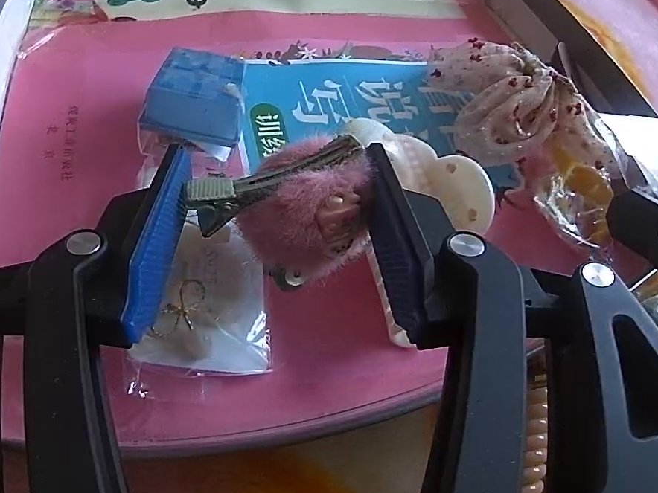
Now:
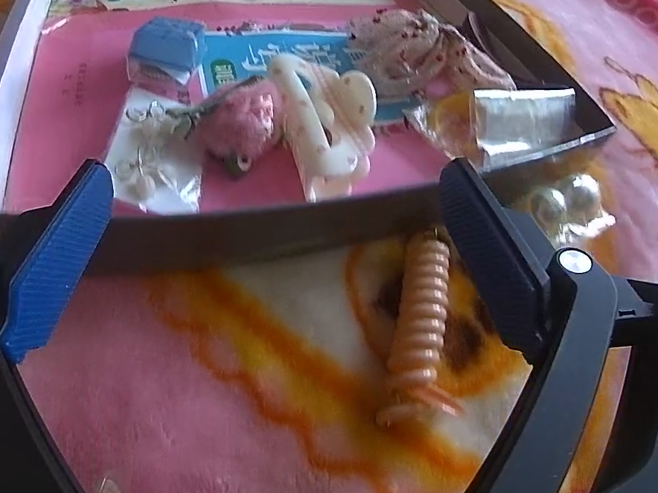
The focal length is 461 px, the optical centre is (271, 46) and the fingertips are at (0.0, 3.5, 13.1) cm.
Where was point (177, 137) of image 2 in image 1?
[225, 254]
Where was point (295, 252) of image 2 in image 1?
[380, 414]
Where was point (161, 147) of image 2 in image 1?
[210, 279]
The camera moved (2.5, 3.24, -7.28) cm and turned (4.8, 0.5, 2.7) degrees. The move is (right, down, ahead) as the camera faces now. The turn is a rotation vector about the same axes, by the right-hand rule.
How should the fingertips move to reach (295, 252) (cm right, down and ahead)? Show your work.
Same point in image 1: (380, 414)
Lens distortion: too large to triangulate
Depth ≈ 15.9 cm
Right of the camera ≈ 0.9 cm
Down from the camera ≈ 7.7 cm
Offset = (right, down, depth) − fingertips = (0.9, 7.7, 15.9) − (0.0, 3.5, 13.1) = (0.9, 4.2, 2.8) cm
Between the fingers? no
